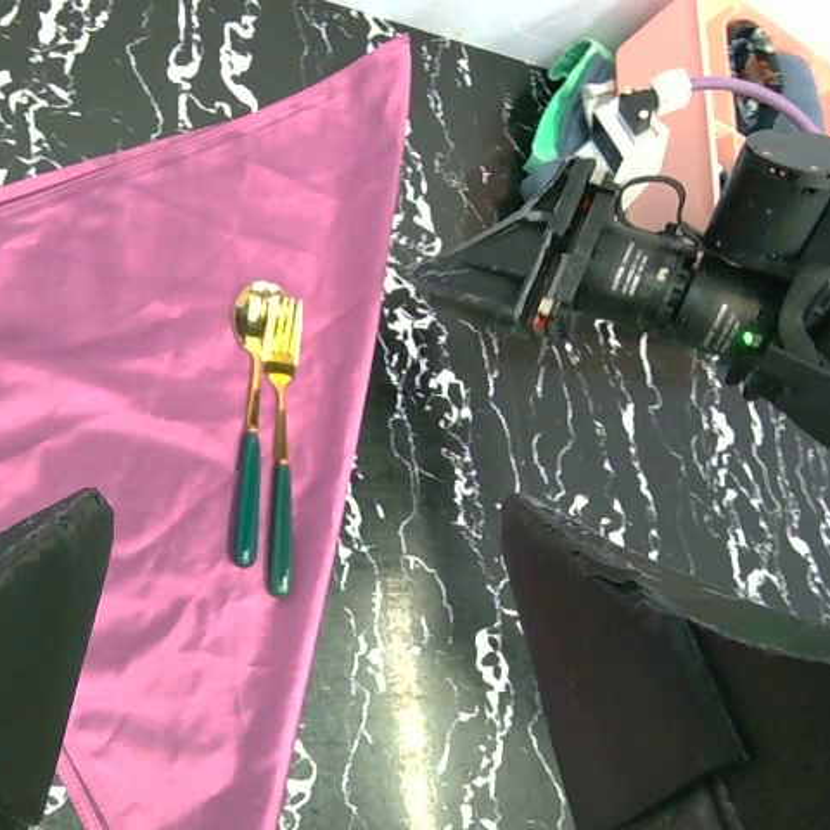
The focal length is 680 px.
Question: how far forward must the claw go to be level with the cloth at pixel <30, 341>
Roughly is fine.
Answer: About 20 cm along the axis.

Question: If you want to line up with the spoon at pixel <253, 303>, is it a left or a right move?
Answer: Pretty sure it's left.

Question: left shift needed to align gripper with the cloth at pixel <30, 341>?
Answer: Yep.

